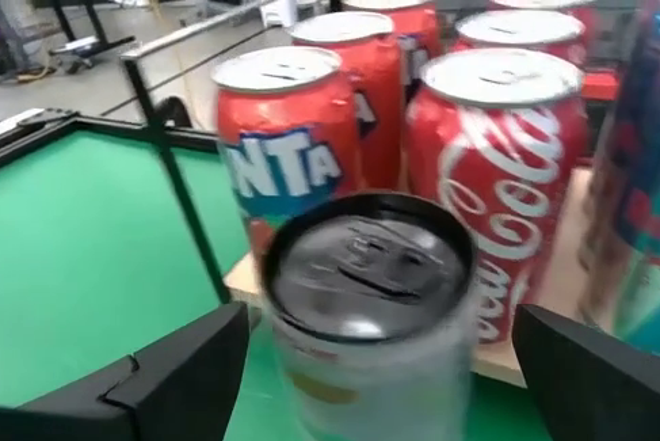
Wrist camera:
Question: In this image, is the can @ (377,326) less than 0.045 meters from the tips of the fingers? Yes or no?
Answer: yes

